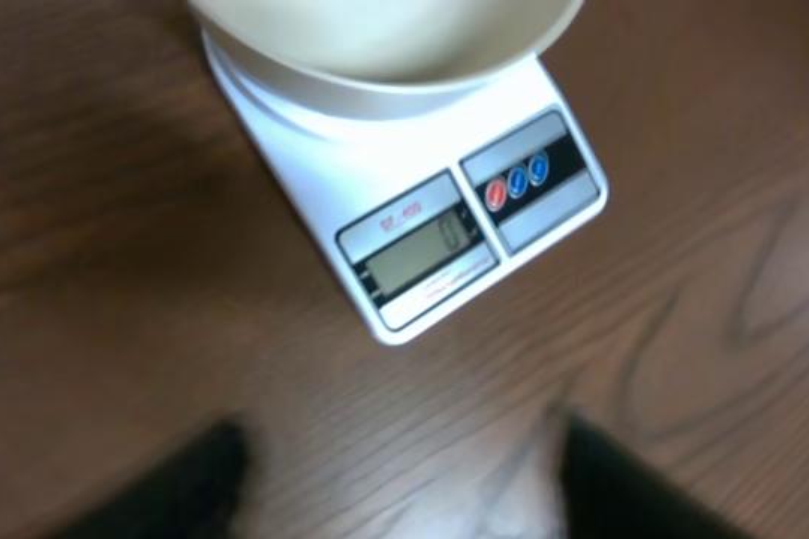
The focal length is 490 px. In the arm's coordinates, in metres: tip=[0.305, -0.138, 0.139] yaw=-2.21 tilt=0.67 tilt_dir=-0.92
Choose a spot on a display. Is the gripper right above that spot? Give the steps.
Display: at (408, 259)
Where the gripper would land: (339, 392)
Error right in the picture ≈ 0.028 m
Error up in the picture ≈ 0.062 m
Picture right, in the arm's axes = (cos(yaw), sin(yaw)) = (cos(-2.21), sin(-2.21)) = (-0.597, -0.803)
Picture up, in the arm's axes = (-sin(yaw), cos(yaw)) = (0.803, -0.597)
Move = error right × picture right + error up × picture up = 0.028 × (-0.597, -0.803) + 0.062 × (0.803, -0.597) = (0.033, -0.059) m
Target = tip + move = (0.305, -0.138) + (0.033, -0.059) = (0.338, -0.197) m
Length of the move = √(0.033² + (-0.059)²) = 0.068 m
Lined up (within 0.02 m)? 0.068 ≥ 0.02, so no
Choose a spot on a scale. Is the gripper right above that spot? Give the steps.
Scale: at (441, 193)
Where the gripper would land: (339, 392)
Error right in the picture ≈ 0.043 m
Error up in the picture ≈ 0.096 m
Picture right, in the arm's axes = (cos(yaw), sin(yaw)) = (cos(-2.21), sin(-2.21)) = (-0.597, -0.803)
Picture up, in the arm's axes = (-sin(yaw), cos(yaw)) = (0.803, -0.597)
Move = error right × picture right + error up × picture up = 0.043 × (-0.597, -0.803) + 0.096 × (0.803, -0.597) = (0.051, -0.092) m
Target = tip + move = (0.305, -0.138) + (0.051, -0.092) = (0.356, -0.230) m
Length of the move = √(0.051² + (-0.092)²) = 0.105 m
Lined up (within 0.02 m)? 0.105 ≥ 0.02, so no
